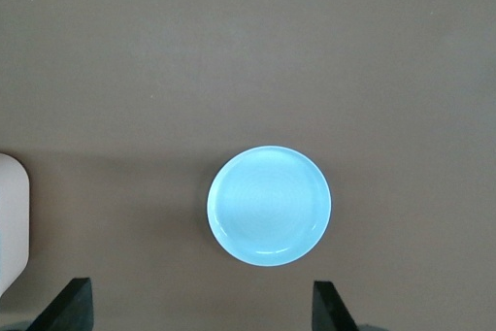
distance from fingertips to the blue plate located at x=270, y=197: 41.3 centimetres
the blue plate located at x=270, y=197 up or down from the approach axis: down
